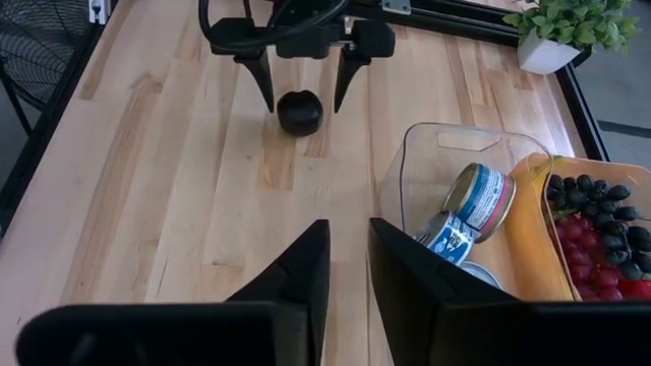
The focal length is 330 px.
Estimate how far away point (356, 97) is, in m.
0.474
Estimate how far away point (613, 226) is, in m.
0.370
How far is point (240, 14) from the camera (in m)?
0.505
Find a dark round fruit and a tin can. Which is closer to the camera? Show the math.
Dark round fruit: pixel (627, 214), depth: about 37.4 cm
Tin can: pixel (478, 201), depth: about 33.8 cm
Comparison: 33.8 < 37.4
Closer to the camera: tin can
